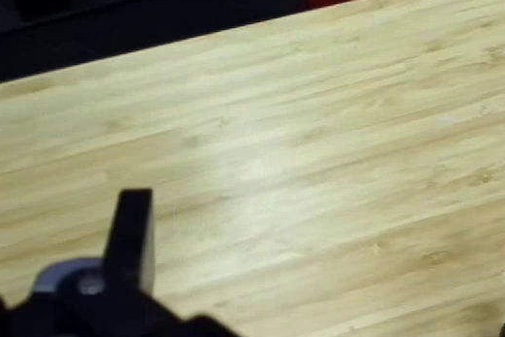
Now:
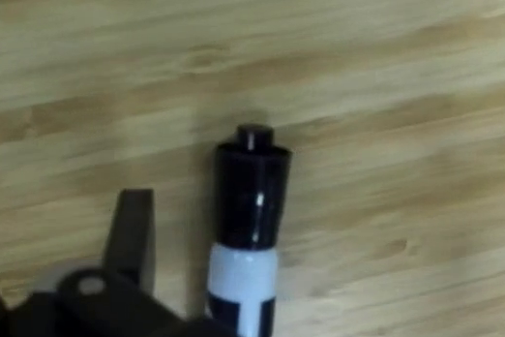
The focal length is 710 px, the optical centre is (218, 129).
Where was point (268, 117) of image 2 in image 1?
hidden
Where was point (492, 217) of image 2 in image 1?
hidden
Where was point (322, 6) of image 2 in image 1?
hidden
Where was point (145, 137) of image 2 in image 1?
hidden
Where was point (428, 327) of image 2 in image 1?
out of view
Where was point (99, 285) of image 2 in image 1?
on the gripper
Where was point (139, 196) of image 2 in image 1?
on the gripper
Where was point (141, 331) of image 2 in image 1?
on the gripper
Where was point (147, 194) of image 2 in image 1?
on the gripper
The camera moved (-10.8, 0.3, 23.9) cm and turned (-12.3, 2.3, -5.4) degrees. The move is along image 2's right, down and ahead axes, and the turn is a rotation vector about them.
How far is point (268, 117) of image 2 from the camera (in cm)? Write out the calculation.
Match in image 1: hidden, so can't triangulate
Estimated depth ≈ 18.1 cm
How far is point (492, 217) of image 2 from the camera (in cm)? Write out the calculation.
Match in image 1: hidden, so can't triangulate
Estimated depth ≈ 19.8 cm
